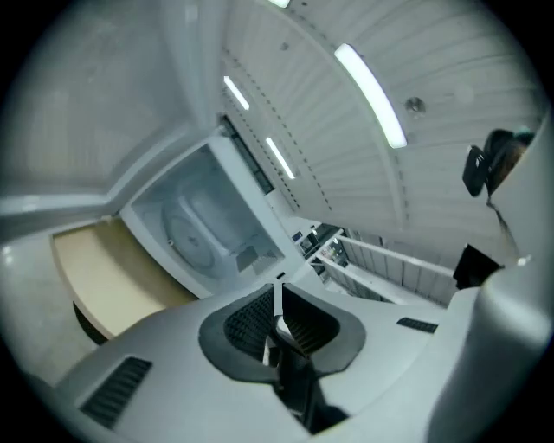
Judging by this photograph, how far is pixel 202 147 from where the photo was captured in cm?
20.1

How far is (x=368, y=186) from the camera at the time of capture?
2014 mm

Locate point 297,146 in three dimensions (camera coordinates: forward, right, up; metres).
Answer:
(2.894, 0.490, 1.837)

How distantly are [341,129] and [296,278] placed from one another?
2379 mm

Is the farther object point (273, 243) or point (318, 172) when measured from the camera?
point (318, 172)

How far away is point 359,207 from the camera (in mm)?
2495

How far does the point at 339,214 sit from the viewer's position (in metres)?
3.181

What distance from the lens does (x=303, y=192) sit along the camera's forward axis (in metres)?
4.030

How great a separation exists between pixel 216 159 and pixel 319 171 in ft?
10.001

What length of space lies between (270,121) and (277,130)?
0.915 ft

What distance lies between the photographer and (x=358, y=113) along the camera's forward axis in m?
1.327

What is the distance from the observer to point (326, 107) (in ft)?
5.335

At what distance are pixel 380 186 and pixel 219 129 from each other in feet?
8.082

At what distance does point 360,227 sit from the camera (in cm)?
284.6

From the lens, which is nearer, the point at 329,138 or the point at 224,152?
the point at 224,152

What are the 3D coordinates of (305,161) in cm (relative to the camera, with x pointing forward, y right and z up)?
(300.4, 70.9, 149.9)

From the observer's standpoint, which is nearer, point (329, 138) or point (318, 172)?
point (329, 138)

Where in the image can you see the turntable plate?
[191, 243]
